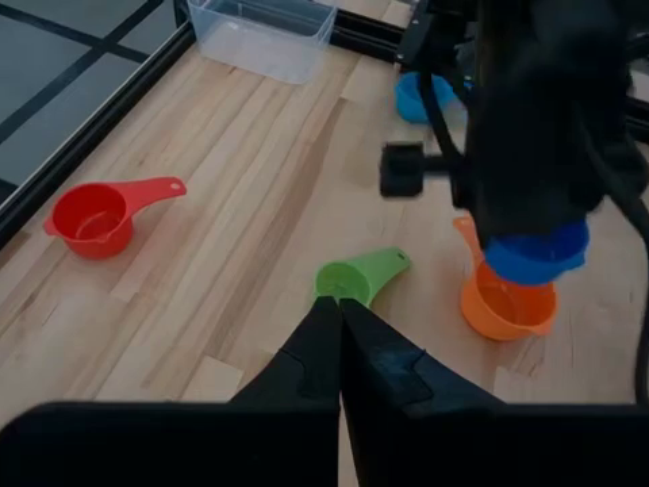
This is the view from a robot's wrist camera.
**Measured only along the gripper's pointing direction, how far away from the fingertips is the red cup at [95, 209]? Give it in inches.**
14.3 inches ahead.

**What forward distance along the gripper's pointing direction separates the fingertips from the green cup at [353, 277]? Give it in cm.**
32.1 centimeters more.

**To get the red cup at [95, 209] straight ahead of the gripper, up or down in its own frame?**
In the tool frame, pointing straight at the red cup at [95, 209] requires the gripper to move down.

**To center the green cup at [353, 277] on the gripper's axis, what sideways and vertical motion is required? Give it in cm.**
Go 3.9 centimeters to the right and 12.9 centimeters down.

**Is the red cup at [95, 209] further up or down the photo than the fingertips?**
The red cup at [95, 209] is further up in the photo.

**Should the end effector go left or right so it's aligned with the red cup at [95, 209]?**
The answer is left.

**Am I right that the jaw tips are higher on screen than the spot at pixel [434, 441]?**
Yes.

